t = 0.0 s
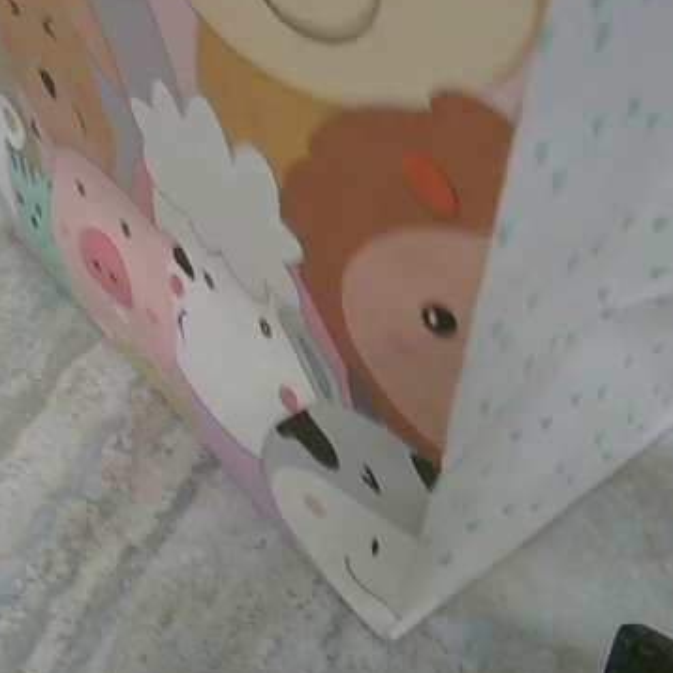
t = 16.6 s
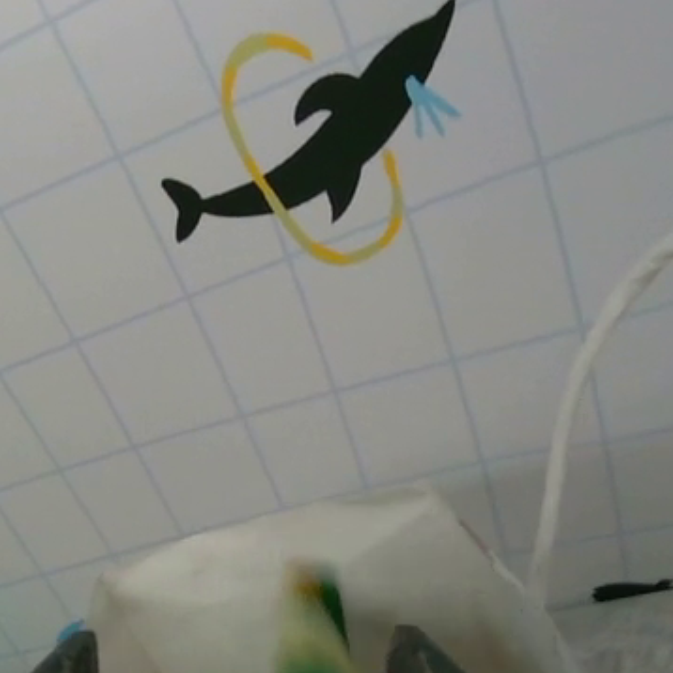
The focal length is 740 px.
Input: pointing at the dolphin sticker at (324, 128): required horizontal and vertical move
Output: 4.3 cm right; 3.3 cm up
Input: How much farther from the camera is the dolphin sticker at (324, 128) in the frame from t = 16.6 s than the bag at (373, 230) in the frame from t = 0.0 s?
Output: 28.6 cm
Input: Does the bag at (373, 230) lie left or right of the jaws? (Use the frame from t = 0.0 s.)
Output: right
